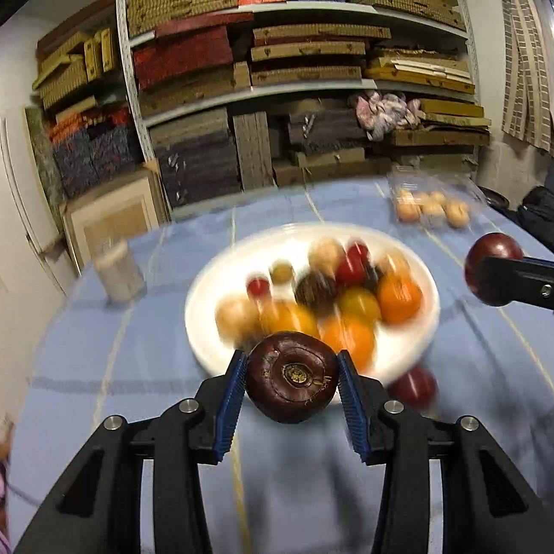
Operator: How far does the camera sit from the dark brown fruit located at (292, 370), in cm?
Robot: 11 centimeters.
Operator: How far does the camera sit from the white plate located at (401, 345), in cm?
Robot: 22 centimeters.
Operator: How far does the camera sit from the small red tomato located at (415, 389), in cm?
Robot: 16 centimeters.
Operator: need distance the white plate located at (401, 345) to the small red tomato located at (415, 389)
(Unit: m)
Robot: 0.06 meters.
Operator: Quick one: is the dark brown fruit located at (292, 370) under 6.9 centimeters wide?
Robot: Yes.
